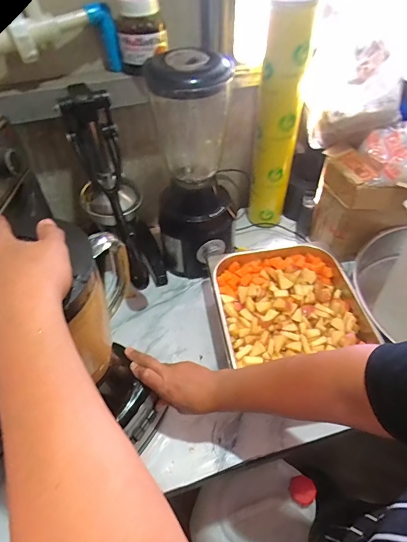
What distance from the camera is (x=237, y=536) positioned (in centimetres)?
74.4

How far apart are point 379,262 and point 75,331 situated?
0.693 m

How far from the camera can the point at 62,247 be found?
289mm

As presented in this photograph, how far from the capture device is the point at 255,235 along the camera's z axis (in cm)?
87.3

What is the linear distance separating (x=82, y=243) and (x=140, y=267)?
1.129ft

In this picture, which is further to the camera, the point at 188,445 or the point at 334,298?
the point at 334,298

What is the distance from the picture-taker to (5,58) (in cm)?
60.4

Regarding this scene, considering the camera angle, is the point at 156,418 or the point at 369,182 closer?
the point at 156,418

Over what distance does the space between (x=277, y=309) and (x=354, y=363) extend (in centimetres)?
32.7

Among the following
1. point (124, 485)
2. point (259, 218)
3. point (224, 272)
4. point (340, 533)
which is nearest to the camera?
point (124, 485)

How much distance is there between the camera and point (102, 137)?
1.965 feet

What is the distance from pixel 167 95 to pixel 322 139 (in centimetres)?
34.0

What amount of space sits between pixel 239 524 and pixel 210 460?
35.3cm

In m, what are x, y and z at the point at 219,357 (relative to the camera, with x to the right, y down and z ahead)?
(0.030, 0.169, 0.662)

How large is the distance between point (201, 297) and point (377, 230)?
15.27 inches

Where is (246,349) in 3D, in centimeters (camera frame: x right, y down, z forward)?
(7.6, 13.9, 59.9)

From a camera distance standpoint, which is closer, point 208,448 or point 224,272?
point 208,448

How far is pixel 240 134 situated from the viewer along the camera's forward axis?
2.518ft

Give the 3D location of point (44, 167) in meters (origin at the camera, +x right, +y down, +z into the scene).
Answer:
(-0.349, -0.227, 0.762)

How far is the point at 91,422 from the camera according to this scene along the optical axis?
0.612 feet

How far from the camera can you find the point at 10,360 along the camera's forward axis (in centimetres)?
21.0

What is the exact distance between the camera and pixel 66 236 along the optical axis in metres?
0.309

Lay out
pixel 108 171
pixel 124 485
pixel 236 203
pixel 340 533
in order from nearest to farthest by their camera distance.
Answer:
pixel 124 485 → pixel 340 533 → pixel 108 171 → pixel 236 203
